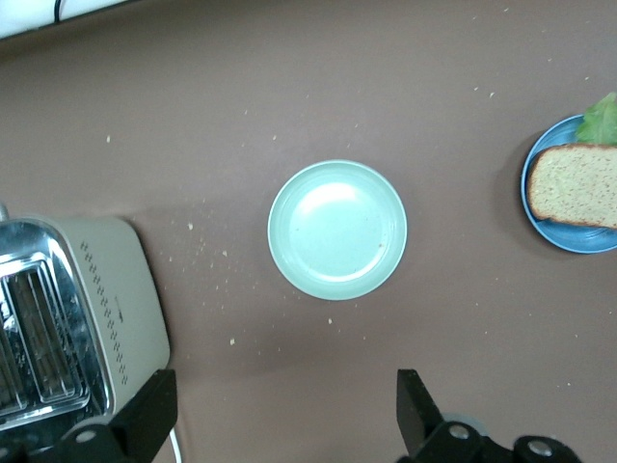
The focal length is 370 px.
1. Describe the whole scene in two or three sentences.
An empty mint-green plate sits on a grayish-brown surface scattered with crumbs. A cream and chrome toaster is at the left, and a blue plate holding a slice of bread and a green leaf is partly in view at the right. Black gripper fingers reach in from the bottom edge.
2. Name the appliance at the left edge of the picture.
A toaster
3. Compute the depth of the mint-green plate at pixel 337,231 in camera coordinates. Report lengths in cm. Format: JSON
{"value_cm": 55.2}
4. So how far away from us is the surface at 192,320 in this picture? Report lengths in cm. Format: JSON
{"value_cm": 56.5}
5. please estimate depth for the surface at 151,222
Report lengths in cm. Format: JSON
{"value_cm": 55.8}
6. How far back from the lens is the surface at 119,308? Report lengths in cm. Format: JSON
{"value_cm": 44.0}
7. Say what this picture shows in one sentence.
The picture shows a crumb-strewn surface with a toaster, an empty mint-green plate, and a blue plate with bread and a green leaf, seen from above a black gripper.
